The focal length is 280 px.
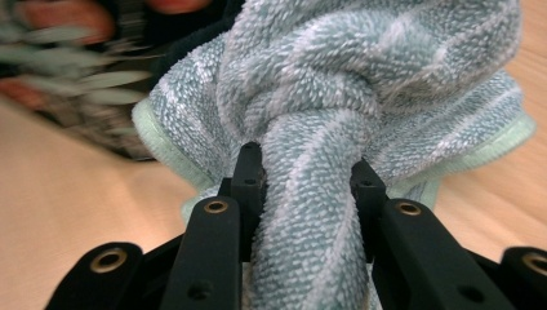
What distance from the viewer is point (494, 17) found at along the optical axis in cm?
8.2

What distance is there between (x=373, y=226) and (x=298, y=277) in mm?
27

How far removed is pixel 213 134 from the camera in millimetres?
106

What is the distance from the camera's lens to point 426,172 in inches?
4.41

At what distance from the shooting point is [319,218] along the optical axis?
7.1 cm

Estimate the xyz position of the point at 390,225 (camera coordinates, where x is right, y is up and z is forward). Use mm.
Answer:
(28, -17, 68)

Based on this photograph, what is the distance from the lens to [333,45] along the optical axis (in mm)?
81

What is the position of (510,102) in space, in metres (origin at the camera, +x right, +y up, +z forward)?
(0.086, 0.019, 0.101)

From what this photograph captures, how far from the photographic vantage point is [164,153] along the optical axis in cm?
10.1

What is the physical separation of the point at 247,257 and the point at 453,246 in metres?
0.05

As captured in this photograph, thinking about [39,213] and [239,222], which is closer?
[239,222]

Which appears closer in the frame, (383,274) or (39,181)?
(383,274)

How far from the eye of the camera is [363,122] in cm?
9.0

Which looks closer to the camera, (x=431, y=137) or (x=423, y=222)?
(x=423, y=222)

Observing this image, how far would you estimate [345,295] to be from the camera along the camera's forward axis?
65 millimetres

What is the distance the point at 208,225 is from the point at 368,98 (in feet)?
0.20

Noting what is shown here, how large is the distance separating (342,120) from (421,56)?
30 mm
